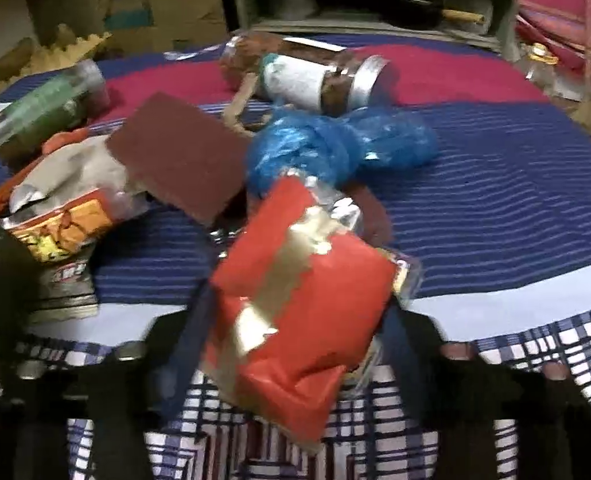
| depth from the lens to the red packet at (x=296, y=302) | 10.3 centimetres. |
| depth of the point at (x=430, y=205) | 19.9 centimetres. |
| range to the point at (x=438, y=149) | 22.7 centimetres. |
